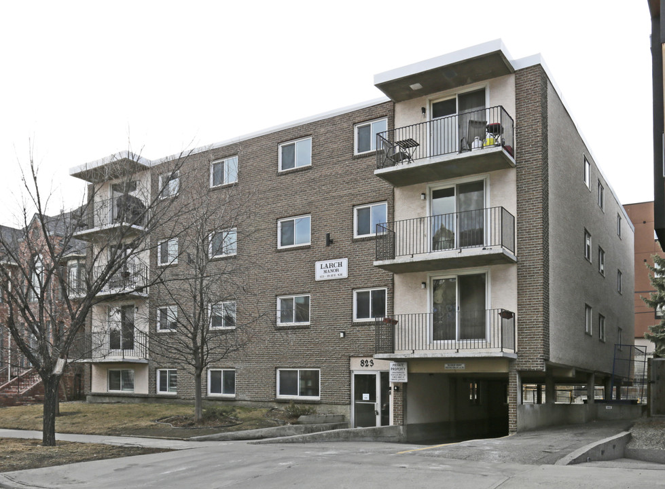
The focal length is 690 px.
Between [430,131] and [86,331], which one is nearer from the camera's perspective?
[430,131]

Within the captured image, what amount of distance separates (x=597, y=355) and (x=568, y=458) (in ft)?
44.8

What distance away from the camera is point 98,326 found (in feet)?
95.5

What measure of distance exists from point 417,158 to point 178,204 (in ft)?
29.1

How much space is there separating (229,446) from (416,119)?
36.7ft

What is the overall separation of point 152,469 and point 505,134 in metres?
12.7

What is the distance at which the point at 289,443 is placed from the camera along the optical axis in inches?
651

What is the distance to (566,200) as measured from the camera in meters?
21.1

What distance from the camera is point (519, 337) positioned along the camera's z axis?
18.3 m

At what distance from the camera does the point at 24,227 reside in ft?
53.5

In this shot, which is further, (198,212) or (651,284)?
(651,284)

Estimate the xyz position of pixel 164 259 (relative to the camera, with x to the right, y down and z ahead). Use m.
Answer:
(-6.42, 0.56, 26.27)

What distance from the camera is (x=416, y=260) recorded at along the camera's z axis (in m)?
19.1

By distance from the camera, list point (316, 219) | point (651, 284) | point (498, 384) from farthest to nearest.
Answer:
point (651, 284)
point (498, 384)
point (316, 219)

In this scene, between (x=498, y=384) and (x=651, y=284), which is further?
(x=651, y=284)

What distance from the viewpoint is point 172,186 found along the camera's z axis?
2472 cm

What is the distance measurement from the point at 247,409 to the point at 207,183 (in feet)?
27.0

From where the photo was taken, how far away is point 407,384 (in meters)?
20.6

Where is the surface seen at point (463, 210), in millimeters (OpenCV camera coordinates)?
(3784, -990, 19828)

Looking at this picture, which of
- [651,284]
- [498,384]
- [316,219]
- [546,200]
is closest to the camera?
[546,200]

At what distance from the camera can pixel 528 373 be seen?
19.5 metres

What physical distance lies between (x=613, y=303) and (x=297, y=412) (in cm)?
1488

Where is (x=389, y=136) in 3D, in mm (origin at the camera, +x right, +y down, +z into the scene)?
(1781, -3360, 21438)
